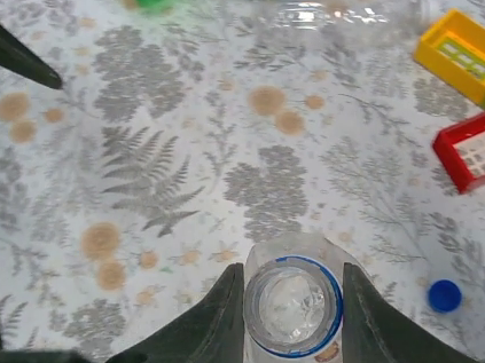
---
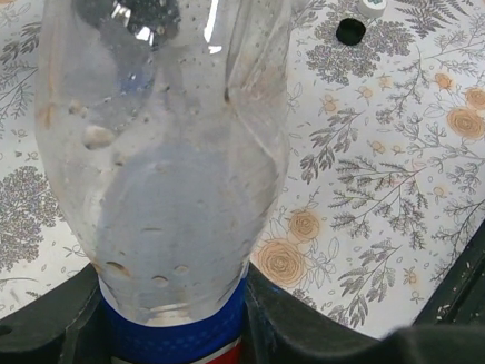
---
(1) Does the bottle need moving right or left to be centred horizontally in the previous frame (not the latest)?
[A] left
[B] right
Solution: [A] left
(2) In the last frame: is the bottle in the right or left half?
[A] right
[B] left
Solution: [B] left
